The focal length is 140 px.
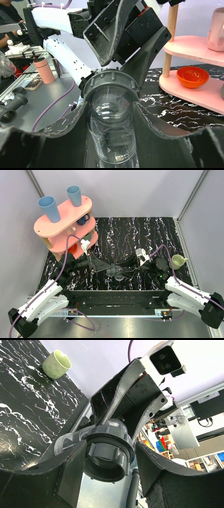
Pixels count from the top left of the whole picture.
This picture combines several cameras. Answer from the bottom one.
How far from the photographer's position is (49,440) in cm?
45.2

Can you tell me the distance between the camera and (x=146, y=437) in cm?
143.7

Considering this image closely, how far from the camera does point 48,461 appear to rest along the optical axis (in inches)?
3.40

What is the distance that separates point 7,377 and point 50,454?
0.888 ft

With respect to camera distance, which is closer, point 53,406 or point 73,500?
point 73,500

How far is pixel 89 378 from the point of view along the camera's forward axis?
0.759 m

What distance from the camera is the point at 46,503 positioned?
6.5 cm

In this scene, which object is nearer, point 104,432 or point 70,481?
point 70,481

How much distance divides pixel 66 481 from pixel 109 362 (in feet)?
2.333

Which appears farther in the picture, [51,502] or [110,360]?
[110,360]

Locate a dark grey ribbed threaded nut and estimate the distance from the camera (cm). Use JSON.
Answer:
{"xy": [108, 452], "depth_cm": 13.9}

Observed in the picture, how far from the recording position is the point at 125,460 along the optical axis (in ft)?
0.482

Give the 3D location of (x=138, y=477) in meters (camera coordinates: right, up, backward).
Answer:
(0.152, -0.299, -0.786)

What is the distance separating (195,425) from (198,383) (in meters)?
3.999

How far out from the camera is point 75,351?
0.683m

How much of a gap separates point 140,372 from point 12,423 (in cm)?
36.8

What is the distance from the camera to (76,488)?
108 millimetres

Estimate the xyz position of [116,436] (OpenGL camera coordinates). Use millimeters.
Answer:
(4, -12, -146)
